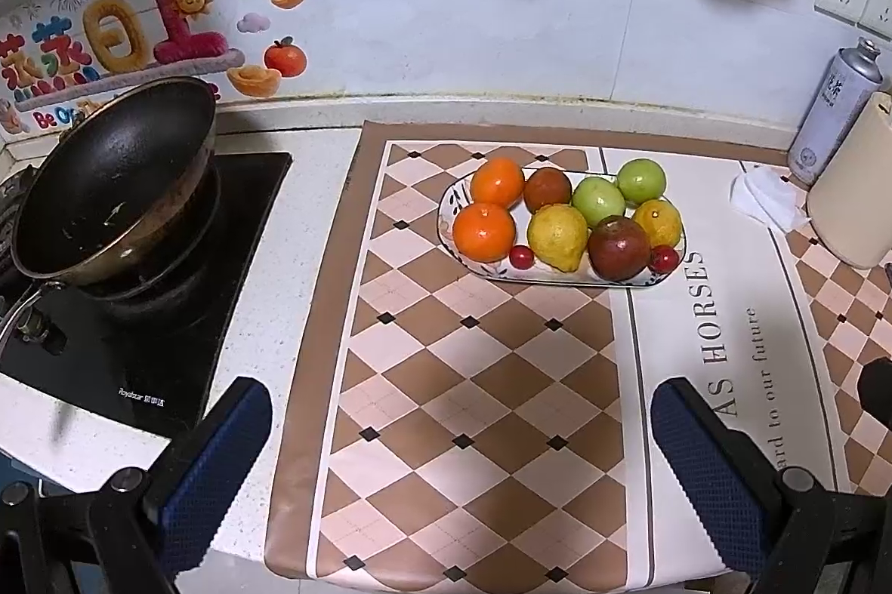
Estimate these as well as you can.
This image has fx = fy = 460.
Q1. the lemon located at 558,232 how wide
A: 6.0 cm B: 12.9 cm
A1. A: 6.0 cm

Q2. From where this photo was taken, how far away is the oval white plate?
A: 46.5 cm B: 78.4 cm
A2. A: 46.5 cm

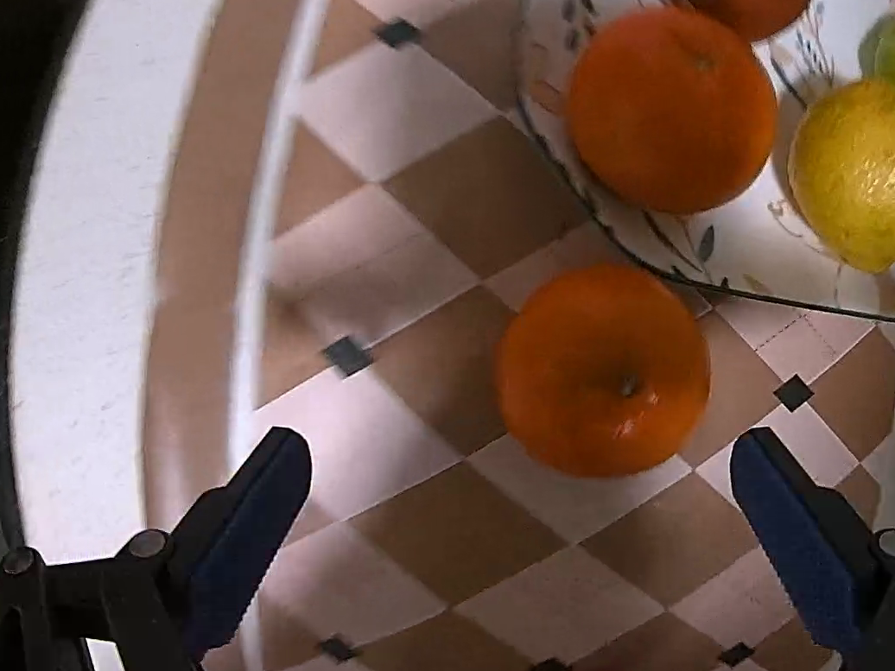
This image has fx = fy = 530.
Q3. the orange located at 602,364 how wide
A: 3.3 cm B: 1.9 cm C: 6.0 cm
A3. C: 6.0 cm

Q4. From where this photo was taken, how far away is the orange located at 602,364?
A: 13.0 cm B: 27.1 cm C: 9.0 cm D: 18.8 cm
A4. A: 13.0 cm

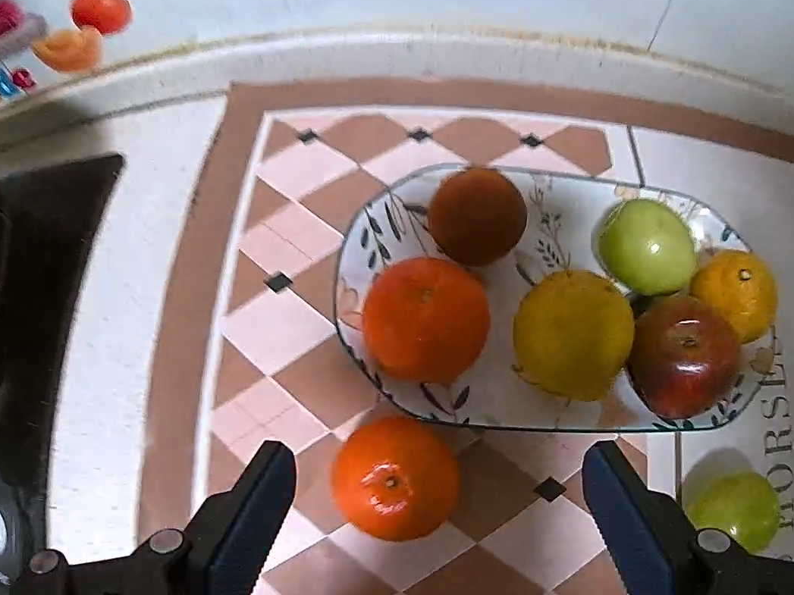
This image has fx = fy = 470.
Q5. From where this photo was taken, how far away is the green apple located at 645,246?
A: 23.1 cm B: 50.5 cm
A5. A: 23.1 cm

